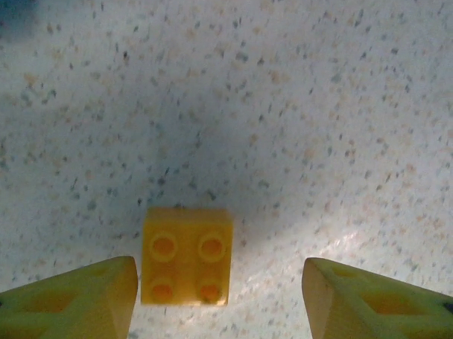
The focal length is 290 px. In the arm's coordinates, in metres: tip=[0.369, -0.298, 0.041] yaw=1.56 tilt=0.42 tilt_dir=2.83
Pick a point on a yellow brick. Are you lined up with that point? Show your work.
Yellow brick: at (188, 265)
Spot straight below the gripper: (215, 263)
Offset right in the picture ~ -0.009 m
Offset up in the picture ~ -0.001 m
Picture right, in the arm's axes = (cos(yaw), sin(yaw)) = (cos(1.56), sin(1.56)) = (0.011, 1.000)
Picture up, in the arm's axes = (-sin(yaw), cos(yaw)) = (-1.000, 0.011)
Move = offset right * picture right + offset up * picture up = -0.009 * (0.011, 1.000) + (-0.001) * (-1.000, 0.011) = (0.001, -0.009) m
New position = tip + move = (0.369, -0.298) + (0.001, -0.009) = (0.370, -0.307) m
Length of the move = sqrt(0.001**2 + (-0.009)**2) = 0.009 m
Lined up (within 0.02 m)? 0.009 < 0.02, so yes
